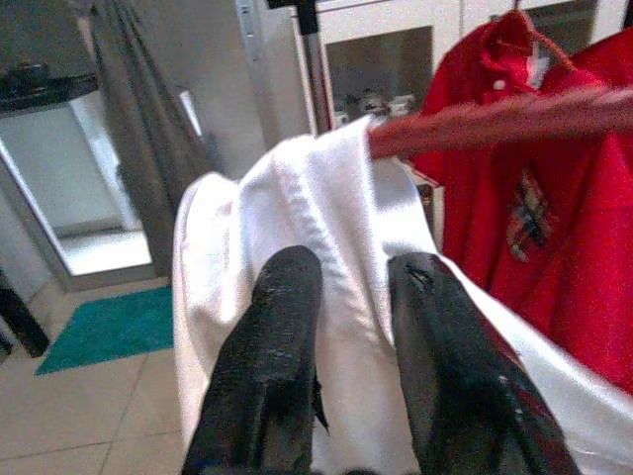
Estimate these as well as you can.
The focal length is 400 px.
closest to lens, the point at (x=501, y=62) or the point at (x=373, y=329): the point at (x=373, y=329)
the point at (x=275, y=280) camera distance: 0.080 metres
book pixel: book not visible
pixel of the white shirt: (x=326, y=198)
